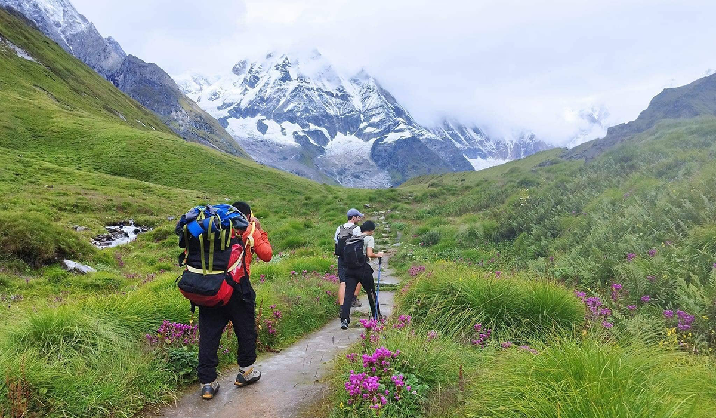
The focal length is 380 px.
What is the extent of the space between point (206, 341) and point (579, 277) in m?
7.26

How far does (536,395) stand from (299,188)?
240 ft

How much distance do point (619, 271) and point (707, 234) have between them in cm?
157

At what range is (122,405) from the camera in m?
4.26

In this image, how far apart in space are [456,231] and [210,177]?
51301 mm

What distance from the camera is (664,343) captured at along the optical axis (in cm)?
465

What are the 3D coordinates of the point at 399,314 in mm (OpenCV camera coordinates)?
(706, 1802, 6488)

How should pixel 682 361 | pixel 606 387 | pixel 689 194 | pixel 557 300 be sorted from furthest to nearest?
pixel 689 194
pixel 557 300
pixel 682 361
pixel 606 387

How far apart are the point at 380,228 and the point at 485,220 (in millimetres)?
7780

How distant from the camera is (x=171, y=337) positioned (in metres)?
5.56

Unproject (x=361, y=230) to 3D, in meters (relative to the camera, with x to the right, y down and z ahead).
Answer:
(0.09, 0.47, 8.43)

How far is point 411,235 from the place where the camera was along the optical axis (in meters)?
19.2

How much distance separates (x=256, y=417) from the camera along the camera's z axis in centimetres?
435

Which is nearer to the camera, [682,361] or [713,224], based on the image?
[682,361]

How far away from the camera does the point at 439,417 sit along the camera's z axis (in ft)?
11.6

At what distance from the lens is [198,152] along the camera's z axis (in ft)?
232

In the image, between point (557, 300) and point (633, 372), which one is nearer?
point (633, 372)

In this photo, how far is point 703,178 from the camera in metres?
10.0

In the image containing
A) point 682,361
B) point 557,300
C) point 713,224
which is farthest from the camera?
point 713,224

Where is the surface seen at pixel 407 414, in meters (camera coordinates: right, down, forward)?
(0.47, 1.96, 3.65)

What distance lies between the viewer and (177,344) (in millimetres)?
5609

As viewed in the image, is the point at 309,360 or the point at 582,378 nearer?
the point at 582,378

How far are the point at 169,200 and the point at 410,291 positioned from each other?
119 ft
